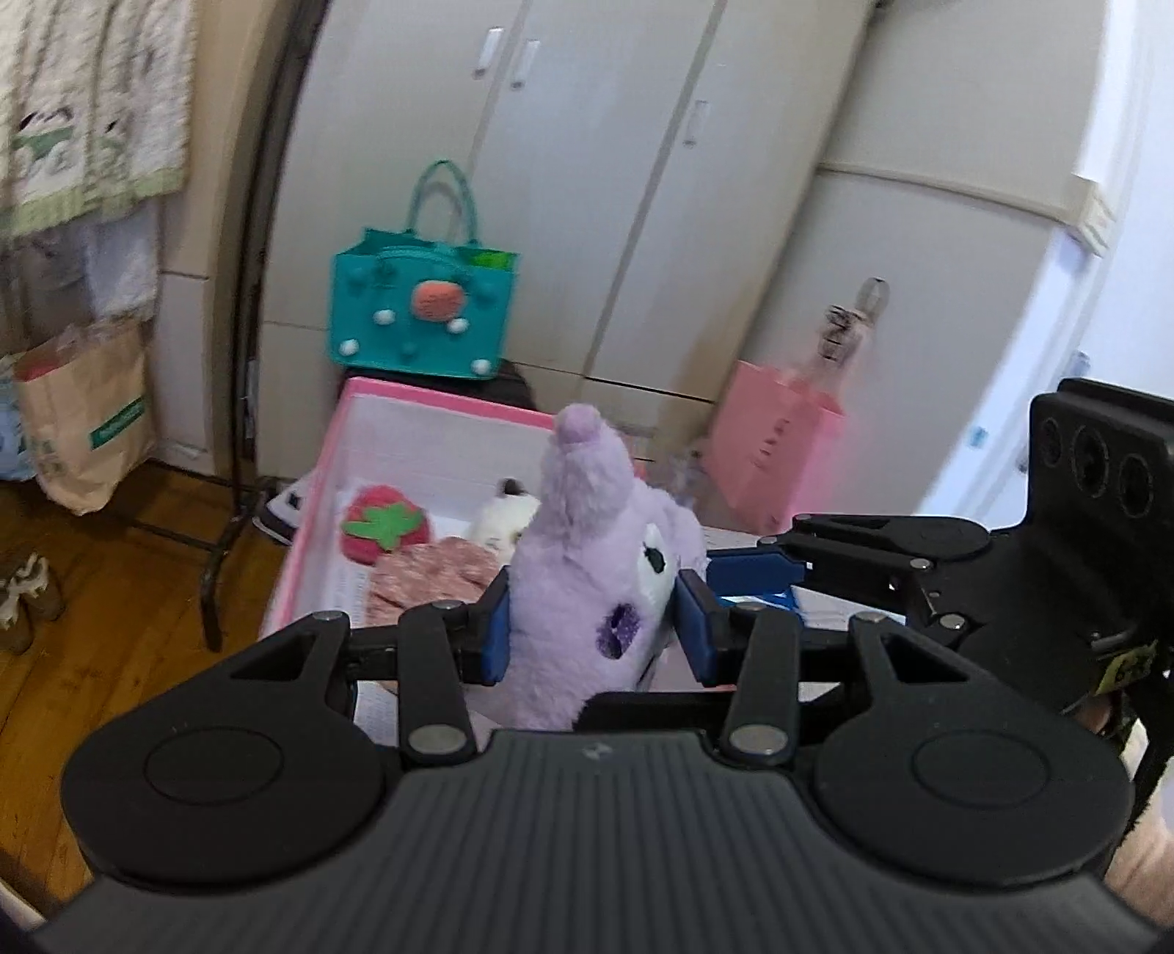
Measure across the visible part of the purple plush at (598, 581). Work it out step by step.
True span ≈ 4.3 cm
Opposite edges: (514, 555), (666, 603)
Span in pixels = √((666 − 514)² + (603 − 555)²) = 159 px
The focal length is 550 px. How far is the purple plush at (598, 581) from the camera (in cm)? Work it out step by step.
Depth = focal length × true span ÷ span in pixels = 550 × 4.3 ÷ 159 = 14.9 cm
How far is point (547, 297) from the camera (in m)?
1.073
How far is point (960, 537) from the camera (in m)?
0.168
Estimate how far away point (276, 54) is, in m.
0.747
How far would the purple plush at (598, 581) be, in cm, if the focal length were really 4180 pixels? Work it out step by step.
Depth = focal length × true span ÷ span in pixels = 4180 × 4.3 ÷ 159 = 113.0 cm
